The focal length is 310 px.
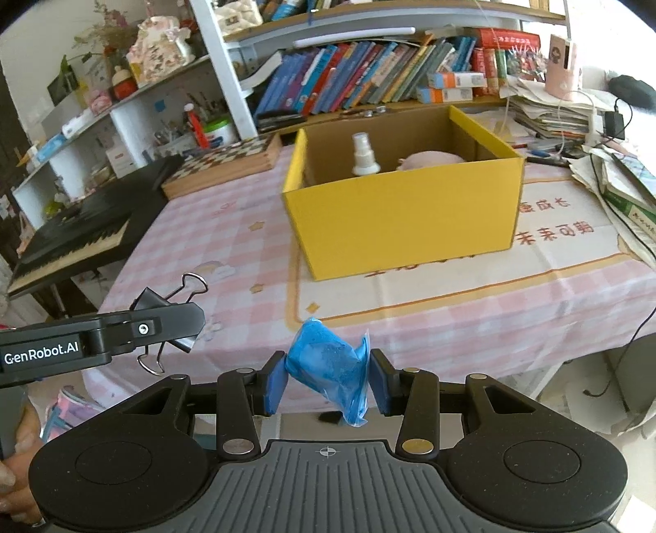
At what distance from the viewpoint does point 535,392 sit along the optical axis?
658 mm

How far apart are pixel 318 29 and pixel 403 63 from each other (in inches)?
10.13

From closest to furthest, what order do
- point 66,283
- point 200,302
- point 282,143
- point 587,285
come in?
point 587,285 < point 200,302 < point 282,143 < point 66,283

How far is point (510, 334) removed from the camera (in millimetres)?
284

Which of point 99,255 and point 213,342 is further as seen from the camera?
point 99,255

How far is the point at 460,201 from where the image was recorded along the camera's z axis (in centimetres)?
27.2

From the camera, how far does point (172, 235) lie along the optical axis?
1.743ft

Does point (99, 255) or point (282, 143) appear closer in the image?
point (99, 255)

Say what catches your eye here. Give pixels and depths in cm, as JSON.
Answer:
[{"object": "tabletop", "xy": [254, 230], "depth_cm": 46.1}]

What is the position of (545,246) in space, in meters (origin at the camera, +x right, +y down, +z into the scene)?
(0.263, -0.045, 0.306)

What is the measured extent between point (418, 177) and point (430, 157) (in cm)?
13.7

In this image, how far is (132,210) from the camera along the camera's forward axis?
63.6cm

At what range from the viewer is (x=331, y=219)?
0.289 meters

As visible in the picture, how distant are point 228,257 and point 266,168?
286 mm

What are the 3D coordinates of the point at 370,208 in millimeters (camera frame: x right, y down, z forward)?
(38, -70, 280)

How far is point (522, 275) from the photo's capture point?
0.288 meters

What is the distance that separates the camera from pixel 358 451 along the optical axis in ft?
0.183

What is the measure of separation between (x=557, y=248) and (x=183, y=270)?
1.718 feet
